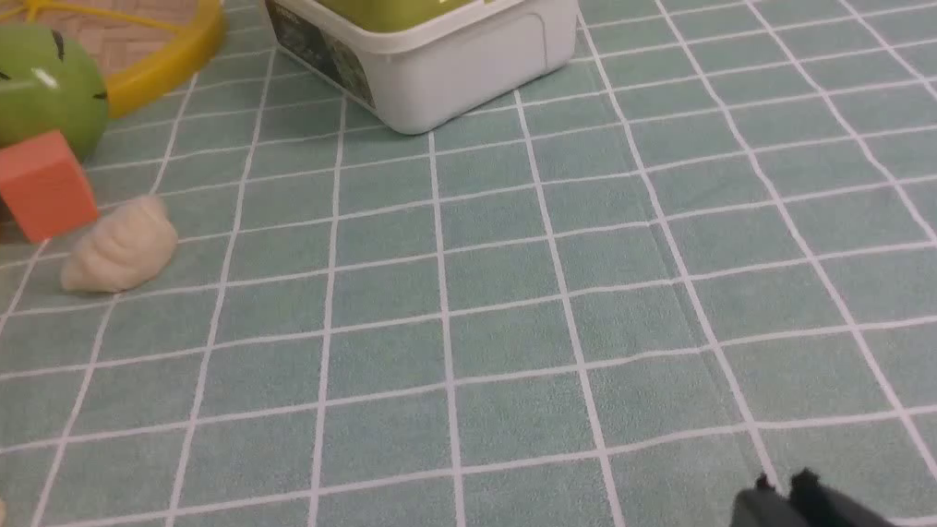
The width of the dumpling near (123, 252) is three centimetres.
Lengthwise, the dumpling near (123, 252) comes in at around six centimetres.
